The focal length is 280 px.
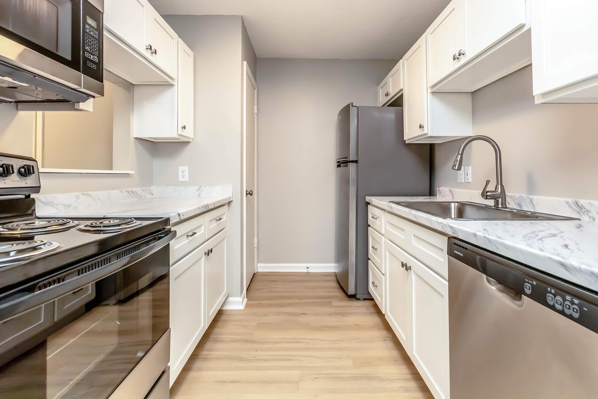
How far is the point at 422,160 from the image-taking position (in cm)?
252

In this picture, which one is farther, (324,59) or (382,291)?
(324,59)

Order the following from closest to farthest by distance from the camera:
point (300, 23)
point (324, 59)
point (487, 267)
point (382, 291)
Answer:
point (487, 267) → point (382, 291) → point (300, 23) → point (324, 59)

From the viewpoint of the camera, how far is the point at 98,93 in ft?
3.83

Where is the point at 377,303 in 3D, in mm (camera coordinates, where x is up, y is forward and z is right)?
(-796, 2170, 600)

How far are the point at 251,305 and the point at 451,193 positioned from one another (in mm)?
1855

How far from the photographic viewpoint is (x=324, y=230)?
332cm

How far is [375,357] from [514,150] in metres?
1.43

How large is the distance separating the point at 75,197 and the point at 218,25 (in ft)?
5.67

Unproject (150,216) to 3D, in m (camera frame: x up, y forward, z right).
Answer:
(-0.07, 1.19, -0.62)

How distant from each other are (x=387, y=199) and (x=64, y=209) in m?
2.02

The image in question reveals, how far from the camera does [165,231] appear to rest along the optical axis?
114 centimetres

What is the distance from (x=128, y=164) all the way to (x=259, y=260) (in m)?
1.77

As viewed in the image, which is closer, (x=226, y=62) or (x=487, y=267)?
(x=487, y=267)

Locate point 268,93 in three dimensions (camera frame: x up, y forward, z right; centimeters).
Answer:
(121, 325, -35)

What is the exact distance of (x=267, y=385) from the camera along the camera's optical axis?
1.47m

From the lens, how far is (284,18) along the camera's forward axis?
7.94 feet

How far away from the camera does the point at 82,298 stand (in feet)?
2.30

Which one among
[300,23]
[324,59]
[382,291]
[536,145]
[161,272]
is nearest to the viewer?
[161,272]

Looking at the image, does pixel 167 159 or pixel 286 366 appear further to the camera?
pixel 167 159

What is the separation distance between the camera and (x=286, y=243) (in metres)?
3.32

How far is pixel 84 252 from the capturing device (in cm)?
71

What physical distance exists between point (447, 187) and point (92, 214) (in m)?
2.34
